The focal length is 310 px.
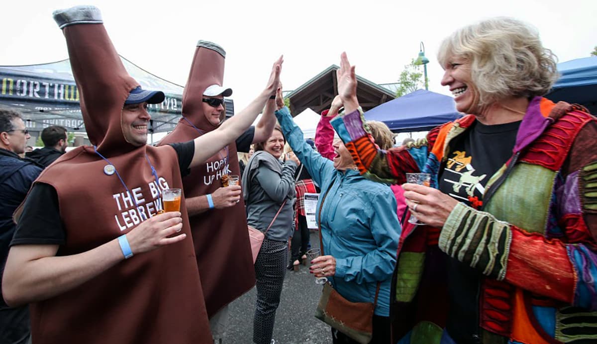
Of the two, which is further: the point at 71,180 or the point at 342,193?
the point at 342,193

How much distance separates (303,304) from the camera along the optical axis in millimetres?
4590

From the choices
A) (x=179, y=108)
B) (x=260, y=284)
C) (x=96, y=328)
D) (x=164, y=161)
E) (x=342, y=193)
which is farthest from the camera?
(x=179, y=108)

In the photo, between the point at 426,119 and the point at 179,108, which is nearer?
the point at 426,119

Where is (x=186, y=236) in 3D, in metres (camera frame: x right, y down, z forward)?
(-0.64, 0.36, 1.77)

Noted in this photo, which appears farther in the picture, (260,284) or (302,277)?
(302,277)

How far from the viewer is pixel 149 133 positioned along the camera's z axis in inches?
455

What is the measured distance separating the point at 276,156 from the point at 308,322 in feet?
7.29

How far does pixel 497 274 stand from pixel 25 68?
8.44 metres

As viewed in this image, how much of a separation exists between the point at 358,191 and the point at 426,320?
3.06ft

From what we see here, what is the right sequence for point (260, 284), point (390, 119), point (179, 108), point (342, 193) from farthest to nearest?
point (179, 108), point (390, 119), point (260, 284), point (342, 193)

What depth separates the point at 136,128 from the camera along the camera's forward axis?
1734 mm

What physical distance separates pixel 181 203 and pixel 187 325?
66 cm

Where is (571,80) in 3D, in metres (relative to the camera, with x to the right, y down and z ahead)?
(3.85, -1.29, 4.41)

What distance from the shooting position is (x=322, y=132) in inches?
149

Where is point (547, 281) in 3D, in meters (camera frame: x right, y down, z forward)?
(0.83, 0.36, 1.04)

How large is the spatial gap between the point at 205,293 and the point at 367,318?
1.21 meters

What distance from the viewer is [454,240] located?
1.15 m

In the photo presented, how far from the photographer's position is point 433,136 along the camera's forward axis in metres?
1.71

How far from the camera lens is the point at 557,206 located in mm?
1118

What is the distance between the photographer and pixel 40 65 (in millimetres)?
6680

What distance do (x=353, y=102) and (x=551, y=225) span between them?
42.8 inches

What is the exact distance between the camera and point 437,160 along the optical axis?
1.59 m
